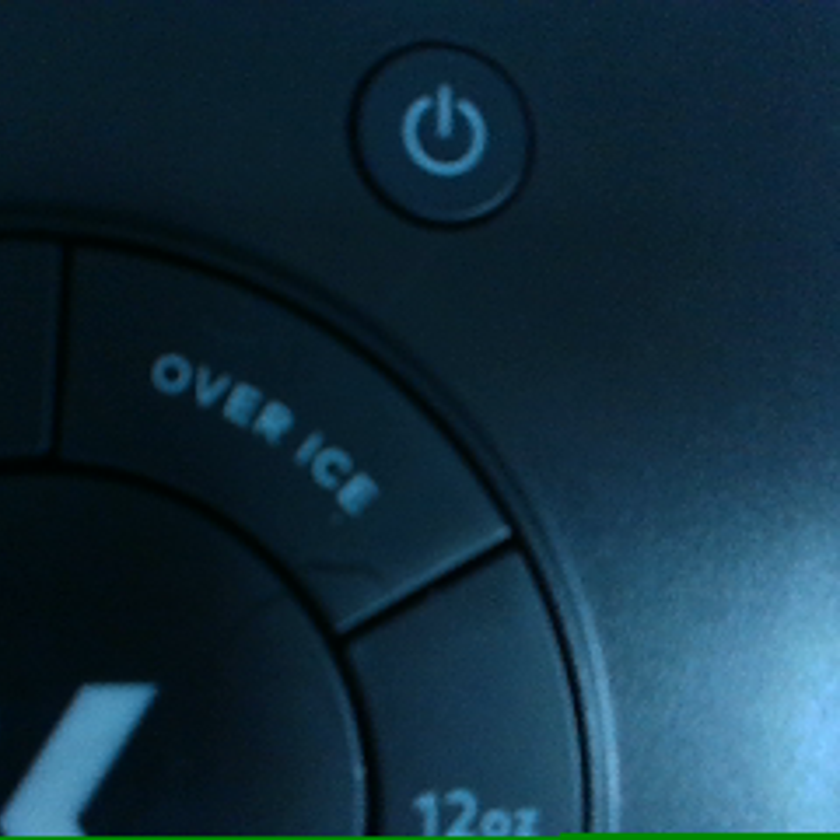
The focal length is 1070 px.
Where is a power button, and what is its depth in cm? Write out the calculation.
Pixel: (442, 127)
Opposite edges: (441, 47), (441, 222)
Span in pixels = 222 - 47 = 175 px
Actual span ≈ 1.2 cm
Depth = focal length * actual span / span in pixels = 1070 * 1.2 / 175 = 7.3 cm
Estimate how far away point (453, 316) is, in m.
0.07
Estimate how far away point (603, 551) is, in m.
0.07
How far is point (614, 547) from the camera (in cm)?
6.9
